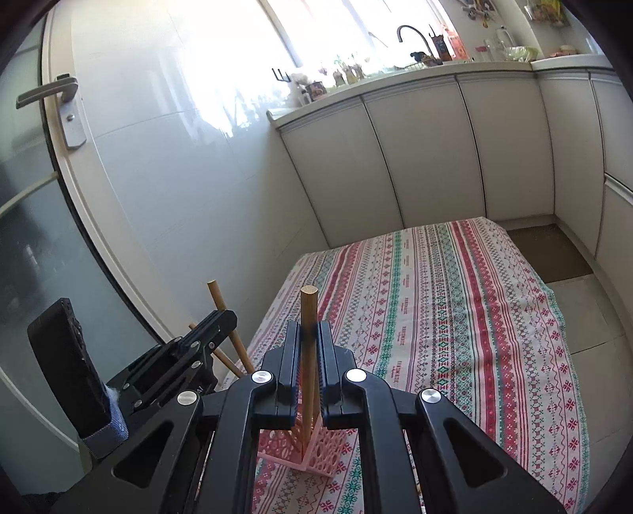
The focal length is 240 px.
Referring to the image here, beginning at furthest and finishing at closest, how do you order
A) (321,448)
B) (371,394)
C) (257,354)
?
1. (257,354)
2. (321,448)
3. (371,394)

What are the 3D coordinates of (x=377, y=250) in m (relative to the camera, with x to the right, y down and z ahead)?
(0.176, -0.042, 0.609)

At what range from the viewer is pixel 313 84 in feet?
3.989

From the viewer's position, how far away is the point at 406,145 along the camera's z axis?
823 millimetres

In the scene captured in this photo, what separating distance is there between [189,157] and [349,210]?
2.437 feet

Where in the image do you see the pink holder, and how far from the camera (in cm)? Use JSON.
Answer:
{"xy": [316, 454], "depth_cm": 19.3}

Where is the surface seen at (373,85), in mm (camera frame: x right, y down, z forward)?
(245, -693, 715)

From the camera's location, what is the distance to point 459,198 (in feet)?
2.820

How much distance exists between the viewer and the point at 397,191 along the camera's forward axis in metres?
0.955

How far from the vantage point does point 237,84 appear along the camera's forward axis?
2.452 ft

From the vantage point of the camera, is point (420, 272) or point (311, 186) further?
point (311, 186)

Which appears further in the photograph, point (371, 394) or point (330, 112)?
point (330, 112)

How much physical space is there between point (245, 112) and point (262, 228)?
0.482 meters

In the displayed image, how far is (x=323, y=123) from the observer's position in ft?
2.910

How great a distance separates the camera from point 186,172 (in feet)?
1.832

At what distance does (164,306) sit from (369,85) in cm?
97.0

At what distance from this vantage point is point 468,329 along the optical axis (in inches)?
12.36

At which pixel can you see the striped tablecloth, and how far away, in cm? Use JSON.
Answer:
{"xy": [454, 300], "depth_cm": 36.9}

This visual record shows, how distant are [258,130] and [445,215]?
2.849 feet
